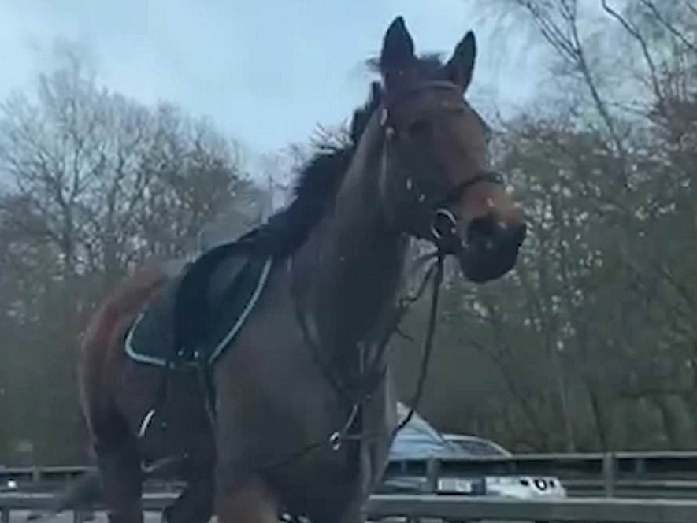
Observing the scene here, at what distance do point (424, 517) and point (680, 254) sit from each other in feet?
89.2

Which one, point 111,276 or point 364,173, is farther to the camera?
point 111,276

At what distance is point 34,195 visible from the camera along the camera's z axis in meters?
58.1

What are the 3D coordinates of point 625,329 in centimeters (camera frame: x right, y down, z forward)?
(624, 153, 4158)

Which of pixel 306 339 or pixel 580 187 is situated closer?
pixel 306 339

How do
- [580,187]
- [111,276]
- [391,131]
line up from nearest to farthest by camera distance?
[391,131]
[580,187]
[111,276]

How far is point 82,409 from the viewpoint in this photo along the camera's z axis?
964 centimetres

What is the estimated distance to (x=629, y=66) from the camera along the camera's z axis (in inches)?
1583

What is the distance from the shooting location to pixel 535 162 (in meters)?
39.4

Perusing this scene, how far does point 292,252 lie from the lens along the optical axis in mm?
7235

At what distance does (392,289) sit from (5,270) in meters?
51.6

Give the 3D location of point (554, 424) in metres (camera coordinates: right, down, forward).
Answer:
(5.42, 4.29, 48.71)

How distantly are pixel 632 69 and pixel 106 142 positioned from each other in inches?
937

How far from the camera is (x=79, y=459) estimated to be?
50.5m

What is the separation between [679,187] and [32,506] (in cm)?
2352

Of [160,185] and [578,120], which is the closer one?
[578,120]

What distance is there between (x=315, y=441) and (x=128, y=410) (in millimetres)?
2015

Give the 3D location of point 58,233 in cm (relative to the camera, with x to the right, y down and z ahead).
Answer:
(-887, -86, 5661)

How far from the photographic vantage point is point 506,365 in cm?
4815

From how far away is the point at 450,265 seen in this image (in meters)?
6.68

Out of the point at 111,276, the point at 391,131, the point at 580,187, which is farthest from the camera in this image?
the point at 111,276

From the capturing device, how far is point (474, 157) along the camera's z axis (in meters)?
6.17

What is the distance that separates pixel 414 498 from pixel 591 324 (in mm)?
32208
